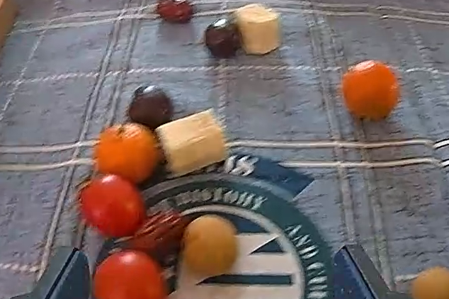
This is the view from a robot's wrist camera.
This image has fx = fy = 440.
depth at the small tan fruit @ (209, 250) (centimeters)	19.4
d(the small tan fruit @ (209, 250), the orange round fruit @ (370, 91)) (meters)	0.134
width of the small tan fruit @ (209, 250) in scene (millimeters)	25
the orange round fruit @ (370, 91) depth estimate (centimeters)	24.5
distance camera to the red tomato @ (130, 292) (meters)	0.174
